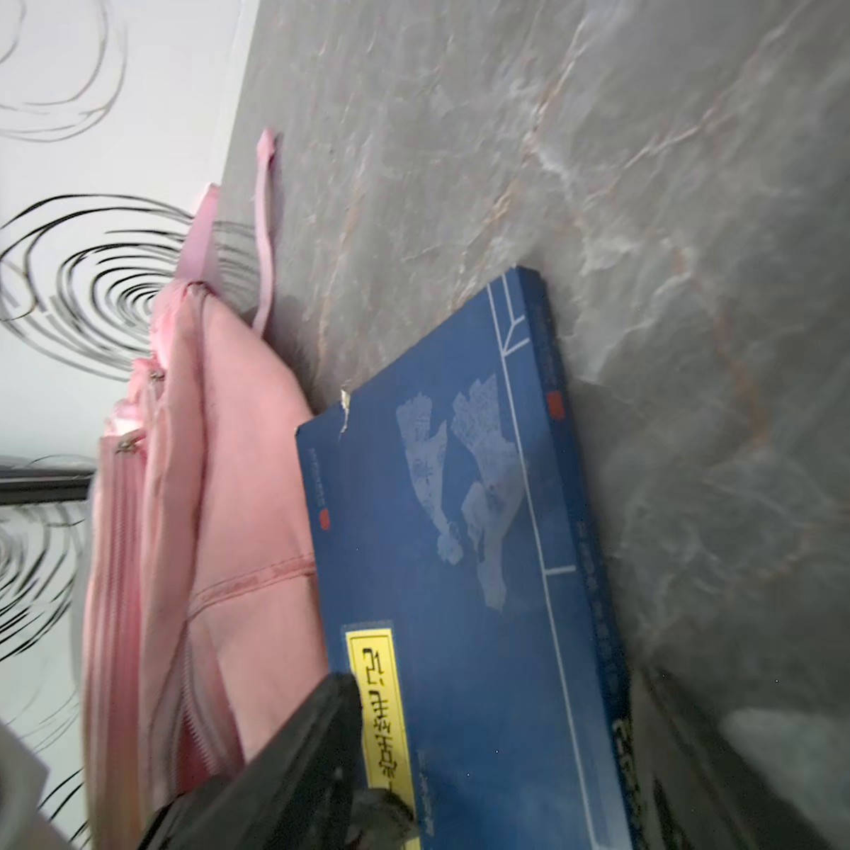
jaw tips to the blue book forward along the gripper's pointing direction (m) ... 0.04
